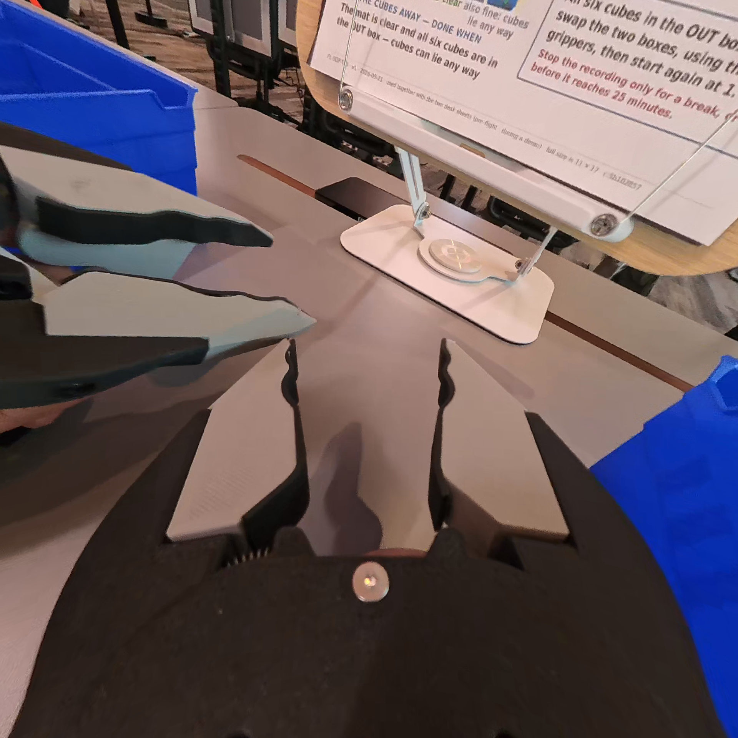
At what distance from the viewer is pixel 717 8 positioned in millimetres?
135

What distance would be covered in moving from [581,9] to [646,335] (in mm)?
319

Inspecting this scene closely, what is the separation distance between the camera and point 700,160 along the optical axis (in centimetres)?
15.4

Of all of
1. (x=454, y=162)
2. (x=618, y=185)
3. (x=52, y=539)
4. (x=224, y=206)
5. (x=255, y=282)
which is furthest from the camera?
(x=224, y=206)

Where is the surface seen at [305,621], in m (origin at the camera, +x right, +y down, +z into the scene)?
(-0.009, 0.037, 0.045)

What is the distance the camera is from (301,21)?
232 millimetres

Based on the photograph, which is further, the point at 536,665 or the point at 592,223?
the point at 592,223

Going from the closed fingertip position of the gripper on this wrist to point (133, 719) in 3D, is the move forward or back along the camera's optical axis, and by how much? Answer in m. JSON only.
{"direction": "back", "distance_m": 0.116}

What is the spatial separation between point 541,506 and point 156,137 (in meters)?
0.30

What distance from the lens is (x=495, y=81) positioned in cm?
18.2

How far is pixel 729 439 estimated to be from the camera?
0.13 m

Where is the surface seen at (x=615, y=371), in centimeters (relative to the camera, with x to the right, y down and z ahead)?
(23.6, 0.2, 29.6)

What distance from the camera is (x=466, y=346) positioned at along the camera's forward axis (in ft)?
0.89

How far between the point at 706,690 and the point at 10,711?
0.19 meters

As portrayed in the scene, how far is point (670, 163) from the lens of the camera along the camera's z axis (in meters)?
0.16

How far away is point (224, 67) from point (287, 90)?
341.7 centimetres

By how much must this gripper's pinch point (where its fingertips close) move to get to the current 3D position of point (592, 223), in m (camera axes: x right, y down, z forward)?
(0.127, -0.068, 0.023)

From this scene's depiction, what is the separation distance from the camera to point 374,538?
0.16 metres

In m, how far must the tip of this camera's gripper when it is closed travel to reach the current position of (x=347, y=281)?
0.15

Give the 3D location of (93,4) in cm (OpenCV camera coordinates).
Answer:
(-309.3, -409.4, 347.7)

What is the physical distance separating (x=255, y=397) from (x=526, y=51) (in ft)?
0.77

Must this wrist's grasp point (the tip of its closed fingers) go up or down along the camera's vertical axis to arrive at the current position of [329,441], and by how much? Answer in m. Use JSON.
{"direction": "down", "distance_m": 0.058}

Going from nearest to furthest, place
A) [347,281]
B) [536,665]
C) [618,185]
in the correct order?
[536,665], [618,185], [347,281]

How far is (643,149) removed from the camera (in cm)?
16.2

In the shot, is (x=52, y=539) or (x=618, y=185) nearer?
(x=52, y=539)

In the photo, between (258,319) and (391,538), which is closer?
(258,319)

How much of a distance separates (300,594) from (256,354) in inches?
7.30
